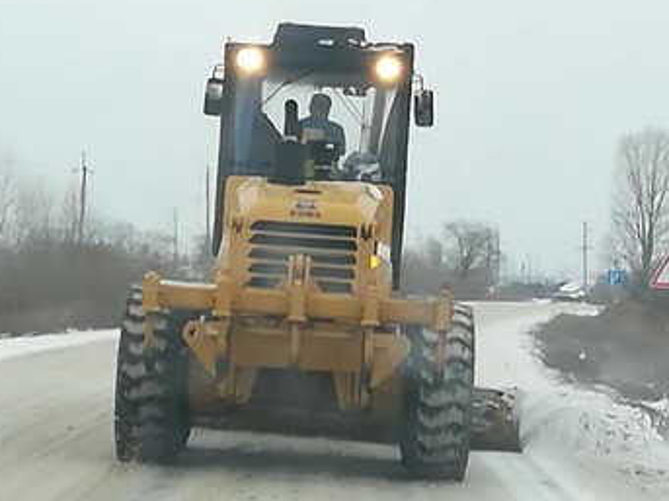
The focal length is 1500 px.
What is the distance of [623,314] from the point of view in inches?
2040

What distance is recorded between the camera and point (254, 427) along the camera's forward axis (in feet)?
44.5

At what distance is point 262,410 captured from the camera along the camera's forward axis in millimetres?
13046

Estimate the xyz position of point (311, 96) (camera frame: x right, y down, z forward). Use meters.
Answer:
(-0.22, -1.48, 14.40)

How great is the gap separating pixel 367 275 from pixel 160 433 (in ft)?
7.45

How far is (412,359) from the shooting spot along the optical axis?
12592 mm

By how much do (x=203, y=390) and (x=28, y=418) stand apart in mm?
5674

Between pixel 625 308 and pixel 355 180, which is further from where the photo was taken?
pixel 625 308

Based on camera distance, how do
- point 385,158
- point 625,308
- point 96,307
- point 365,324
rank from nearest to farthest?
point 365,324
point 385,158
point 625,308
point 96,307

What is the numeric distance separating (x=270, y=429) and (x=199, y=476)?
1.04m

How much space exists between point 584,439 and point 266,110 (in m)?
5.01

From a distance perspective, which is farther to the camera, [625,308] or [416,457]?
[625,308]

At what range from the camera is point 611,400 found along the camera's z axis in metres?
21.5

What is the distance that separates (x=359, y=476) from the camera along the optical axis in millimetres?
13215

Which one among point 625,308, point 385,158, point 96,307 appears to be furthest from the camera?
point 96,307

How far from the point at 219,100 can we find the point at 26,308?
4547 centimetres

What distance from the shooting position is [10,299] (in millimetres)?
58164

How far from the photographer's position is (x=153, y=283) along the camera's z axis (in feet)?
40.6

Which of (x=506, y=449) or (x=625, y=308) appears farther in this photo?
(x=625, y=308)

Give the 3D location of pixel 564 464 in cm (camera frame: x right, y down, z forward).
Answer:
(222, 207, 1457)

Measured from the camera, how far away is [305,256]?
41.4 feet

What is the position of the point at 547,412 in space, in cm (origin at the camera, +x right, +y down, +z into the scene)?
(251, 191, 1782)

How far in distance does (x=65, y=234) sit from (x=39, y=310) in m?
9.20
